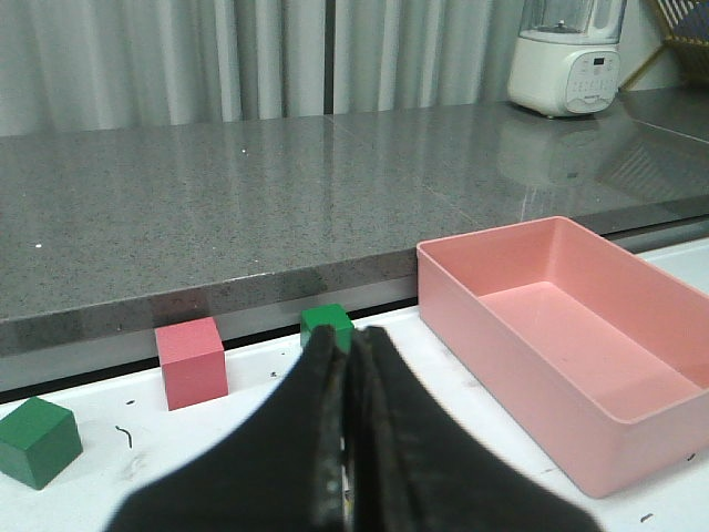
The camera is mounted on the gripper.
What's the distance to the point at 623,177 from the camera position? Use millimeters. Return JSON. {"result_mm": 922}
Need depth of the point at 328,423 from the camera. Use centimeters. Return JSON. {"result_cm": 8}
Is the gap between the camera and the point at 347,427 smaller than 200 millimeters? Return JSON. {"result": true}
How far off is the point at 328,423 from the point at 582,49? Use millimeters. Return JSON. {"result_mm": 1255}
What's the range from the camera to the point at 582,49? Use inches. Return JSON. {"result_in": 46}
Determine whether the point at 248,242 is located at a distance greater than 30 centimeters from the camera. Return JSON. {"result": true}
